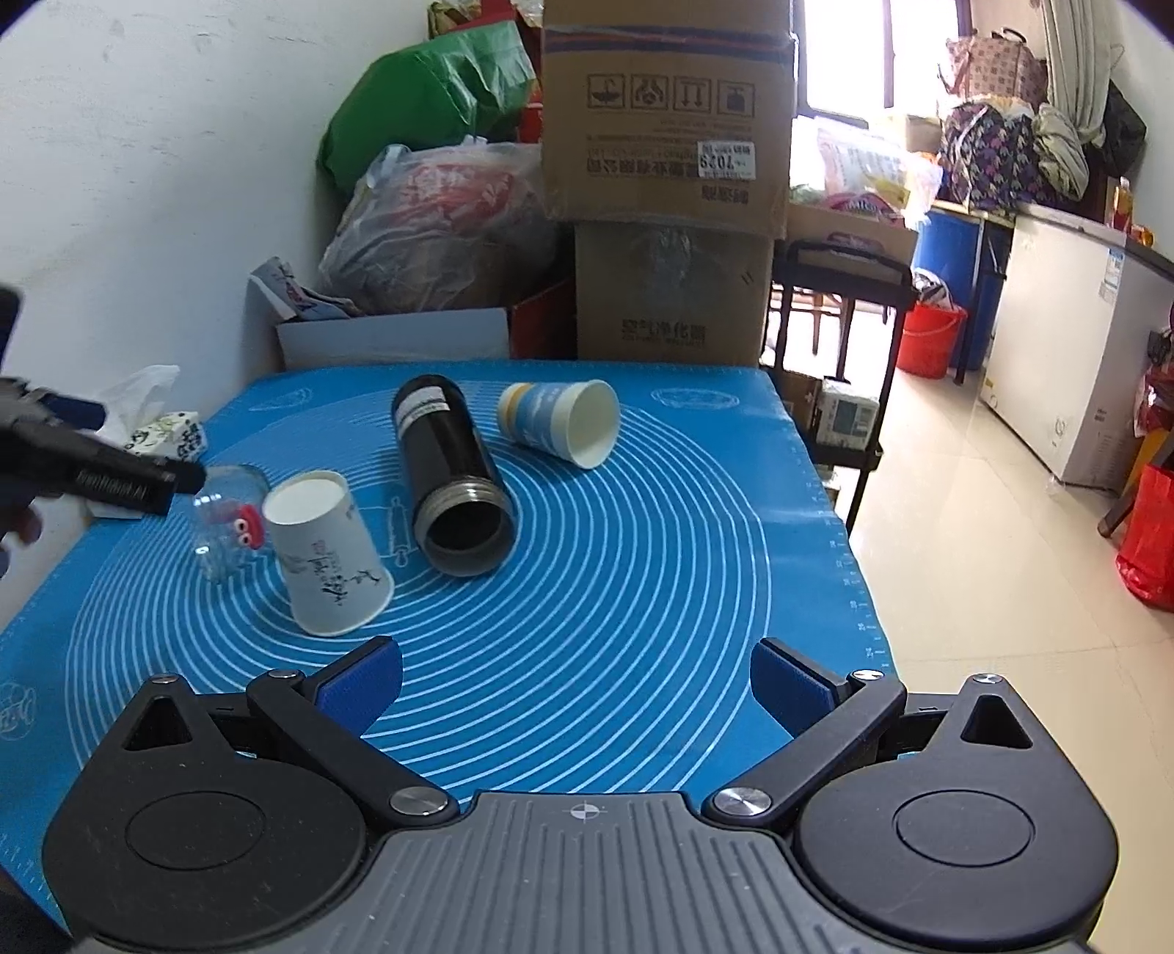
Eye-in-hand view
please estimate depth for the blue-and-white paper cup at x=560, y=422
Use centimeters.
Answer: about 40.6 centimeters
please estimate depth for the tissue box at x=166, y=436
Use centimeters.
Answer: about 41.9 centimeters
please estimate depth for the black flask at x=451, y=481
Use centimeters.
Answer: about 31.0 centimeters
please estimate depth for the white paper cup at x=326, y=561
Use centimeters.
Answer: about 27.2 centimeters
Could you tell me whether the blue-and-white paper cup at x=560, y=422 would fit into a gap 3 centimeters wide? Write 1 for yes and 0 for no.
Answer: 0
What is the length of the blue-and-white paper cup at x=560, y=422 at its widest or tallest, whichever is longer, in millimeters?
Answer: about 101 millimeters
